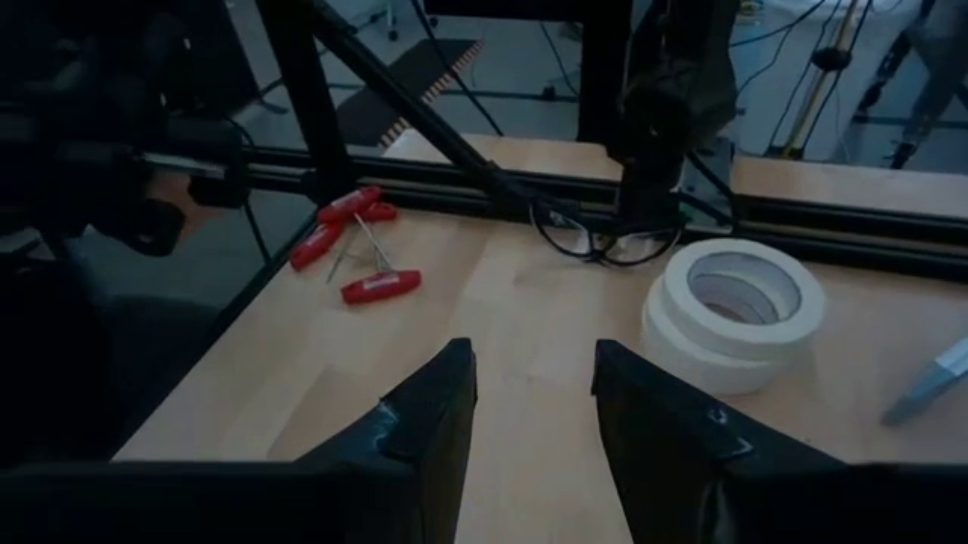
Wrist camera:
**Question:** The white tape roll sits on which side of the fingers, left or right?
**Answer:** right

